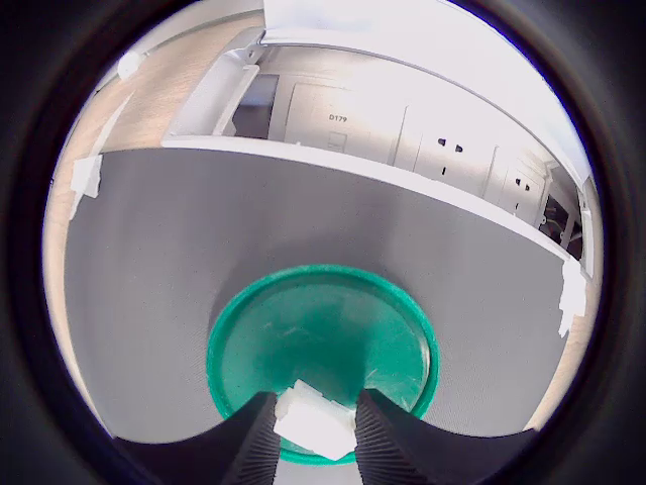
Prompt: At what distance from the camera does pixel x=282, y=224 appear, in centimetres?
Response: 9.6 centimetres

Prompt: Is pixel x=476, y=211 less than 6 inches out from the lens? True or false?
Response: true

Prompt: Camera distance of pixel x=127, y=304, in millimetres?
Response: 94 millimetres

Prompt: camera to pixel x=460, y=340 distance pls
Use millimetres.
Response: 91 millimetres

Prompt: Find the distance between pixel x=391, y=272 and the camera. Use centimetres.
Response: 9.4 centimetres

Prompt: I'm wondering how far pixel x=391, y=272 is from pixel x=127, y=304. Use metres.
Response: 0.115 metres

